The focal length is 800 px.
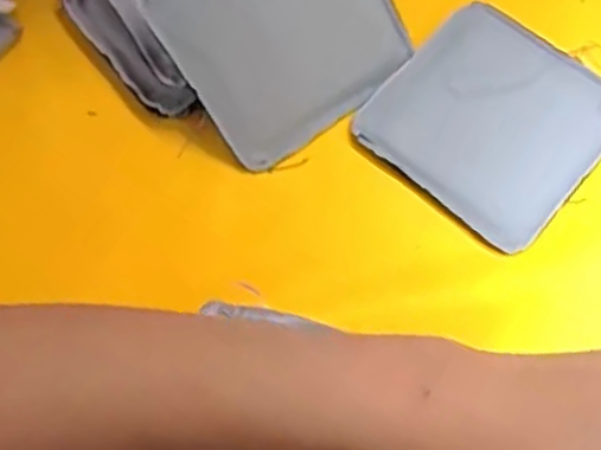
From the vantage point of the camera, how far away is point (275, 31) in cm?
45.8

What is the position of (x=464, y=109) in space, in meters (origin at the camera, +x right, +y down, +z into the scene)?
(0.098, -0.069, 0.469)

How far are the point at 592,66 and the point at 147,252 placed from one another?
296 mm

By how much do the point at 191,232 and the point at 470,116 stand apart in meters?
0.184

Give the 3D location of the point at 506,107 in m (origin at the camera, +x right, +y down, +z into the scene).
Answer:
(0.123, -0.071, 0.466)

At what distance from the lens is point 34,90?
20.05 inches

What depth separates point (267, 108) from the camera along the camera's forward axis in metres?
0.470

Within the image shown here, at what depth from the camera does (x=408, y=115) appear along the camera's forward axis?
0.470 metres

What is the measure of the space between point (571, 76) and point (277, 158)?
0.185 meters

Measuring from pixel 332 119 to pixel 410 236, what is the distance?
8.7 cm

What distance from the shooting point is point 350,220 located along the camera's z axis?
47.1 centimetres

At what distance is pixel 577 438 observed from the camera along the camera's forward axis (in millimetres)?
172

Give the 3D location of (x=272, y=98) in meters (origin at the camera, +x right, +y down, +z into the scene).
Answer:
(-0.017, -0.074, 0.469)

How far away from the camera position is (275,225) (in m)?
0.486

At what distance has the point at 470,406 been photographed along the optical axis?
190mm

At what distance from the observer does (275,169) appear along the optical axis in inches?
18.91

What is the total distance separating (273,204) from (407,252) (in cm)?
8.8

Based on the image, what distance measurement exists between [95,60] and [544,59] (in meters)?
0.280
